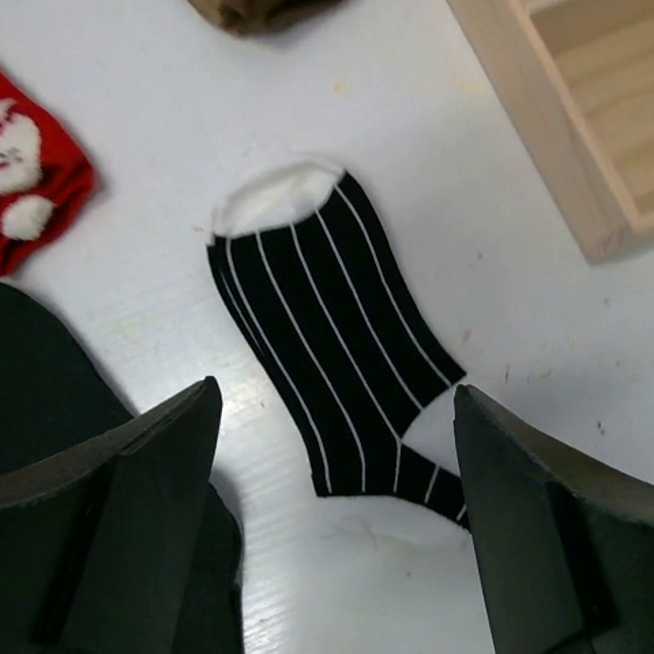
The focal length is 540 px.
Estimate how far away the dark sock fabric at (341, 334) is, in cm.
25.8
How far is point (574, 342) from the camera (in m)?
0.27
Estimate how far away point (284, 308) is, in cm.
26.1
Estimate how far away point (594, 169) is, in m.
0.23
